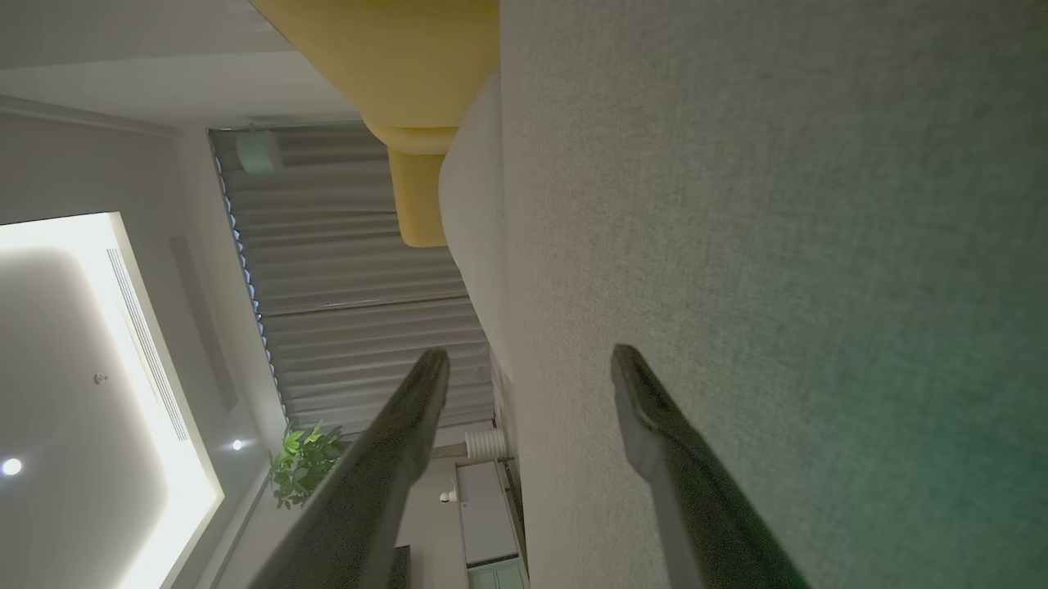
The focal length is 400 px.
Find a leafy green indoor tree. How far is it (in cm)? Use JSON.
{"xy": [300, 467], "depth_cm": 317.6}
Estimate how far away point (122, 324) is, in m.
2.349
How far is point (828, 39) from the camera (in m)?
0.079
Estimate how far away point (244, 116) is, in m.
2.696
